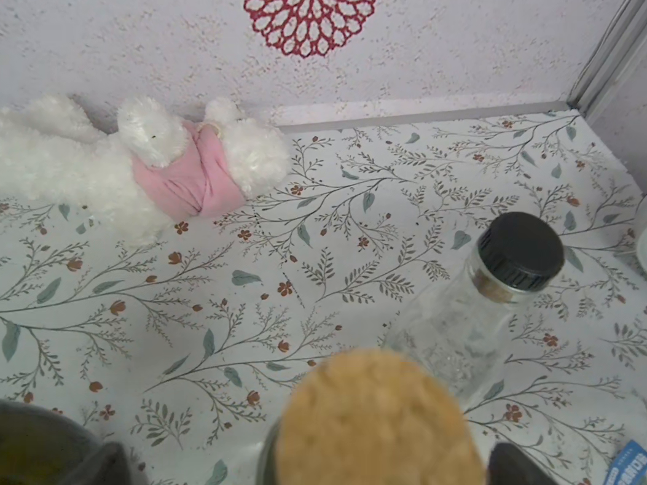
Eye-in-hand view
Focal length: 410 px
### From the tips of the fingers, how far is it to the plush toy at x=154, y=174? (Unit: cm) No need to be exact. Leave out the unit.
34

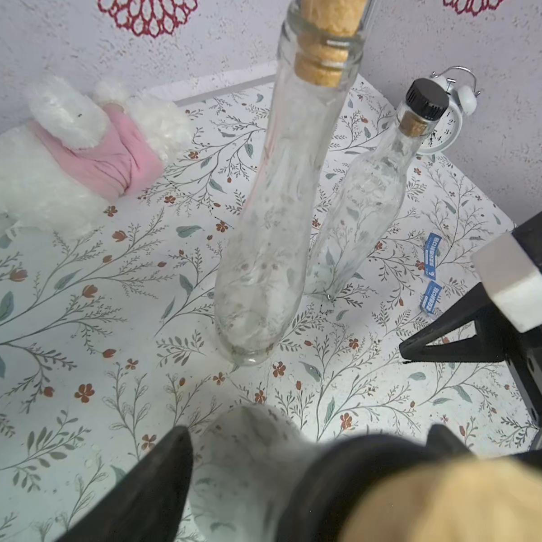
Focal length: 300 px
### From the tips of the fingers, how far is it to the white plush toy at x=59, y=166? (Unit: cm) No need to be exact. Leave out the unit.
35

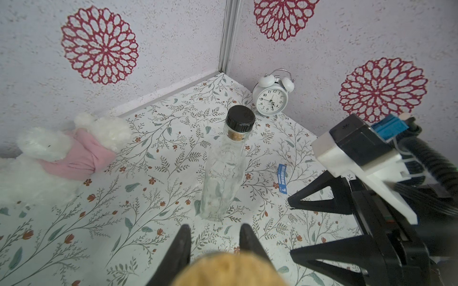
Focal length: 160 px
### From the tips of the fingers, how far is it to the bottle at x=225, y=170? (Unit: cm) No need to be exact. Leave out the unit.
12

